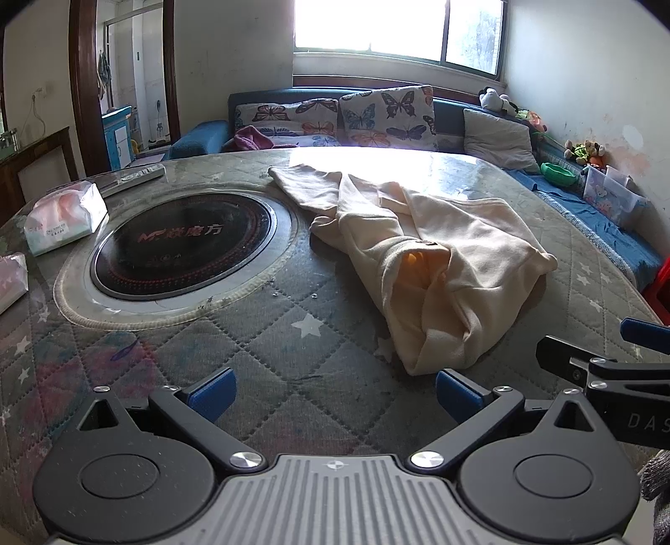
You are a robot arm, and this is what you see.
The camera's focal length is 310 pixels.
Prompt: Determine whether the point at (x=421, y=52) is positioned farther from the camera than the point at (x=447, y=255).
Response: yep

Prompt: Say whether the point at (x=327, y=344) sits closer to the lens than the point at (x=161, y=148) does.
Response: yep

Prompt: Judging from the image, how far is the point at (x=421, y=52) from the point at (x=253, y=117) (m)?
Response: 1.83

Prompt: Depth estimate for the point at (x=308, y=403), please. (Unit: m)
Response: 0.19

